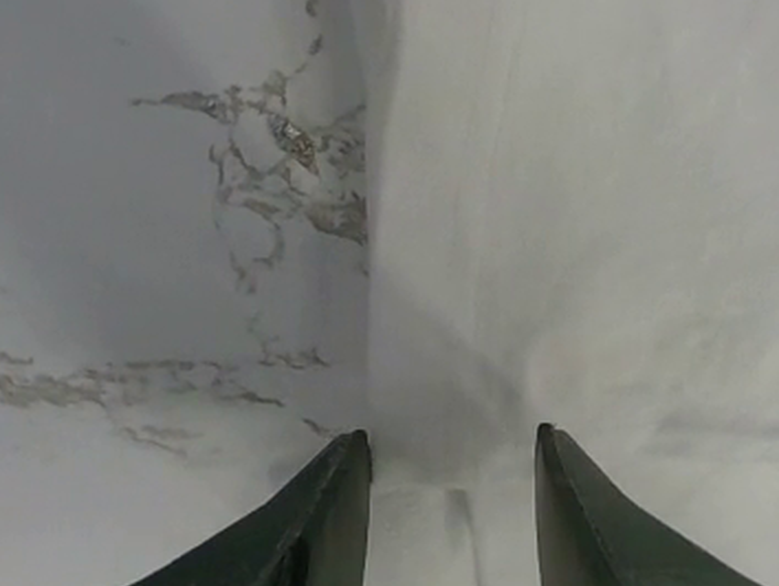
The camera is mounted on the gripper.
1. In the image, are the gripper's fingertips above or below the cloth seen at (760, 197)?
In the image, the gripper's fingertips are below the cloth seen at (760, 197).
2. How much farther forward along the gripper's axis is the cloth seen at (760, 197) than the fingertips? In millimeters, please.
The cloth seen at (760, 197) is 31 mm ahead.
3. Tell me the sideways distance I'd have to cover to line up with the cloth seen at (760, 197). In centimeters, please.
From here, 5.3 cm to the right.
